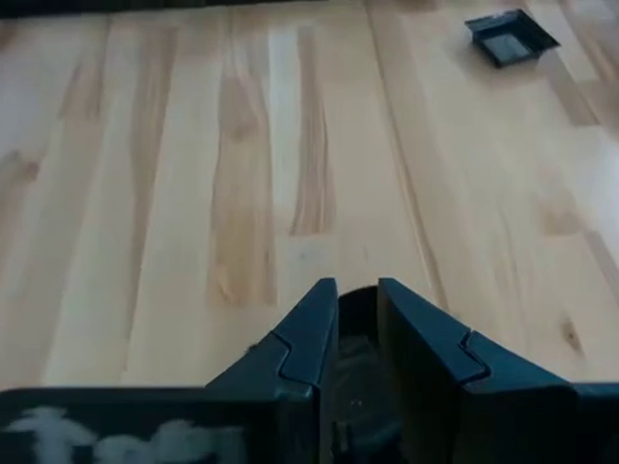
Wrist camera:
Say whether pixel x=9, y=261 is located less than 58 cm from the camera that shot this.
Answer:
yes
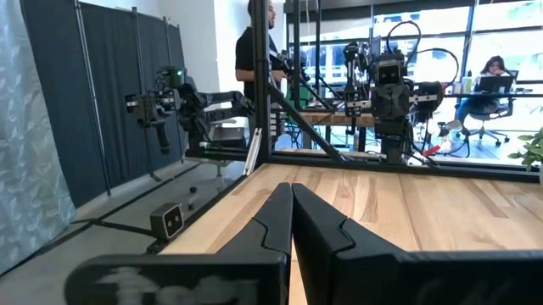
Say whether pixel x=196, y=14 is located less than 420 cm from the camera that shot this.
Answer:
yes
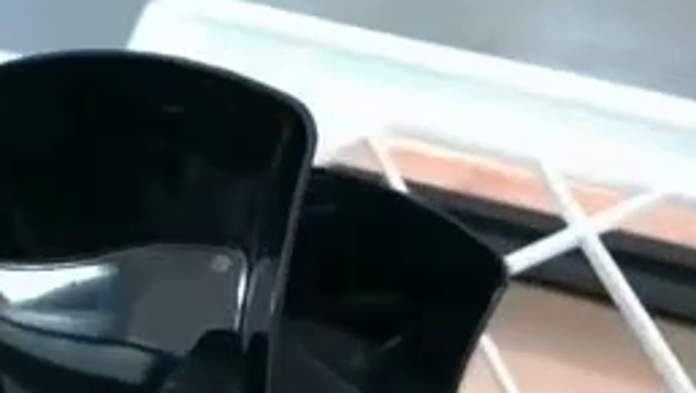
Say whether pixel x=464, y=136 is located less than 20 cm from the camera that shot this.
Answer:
yes
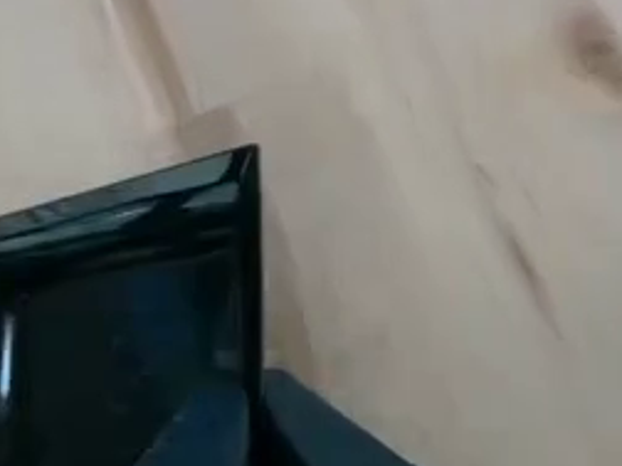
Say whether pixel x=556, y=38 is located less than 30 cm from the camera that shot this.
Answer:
yes
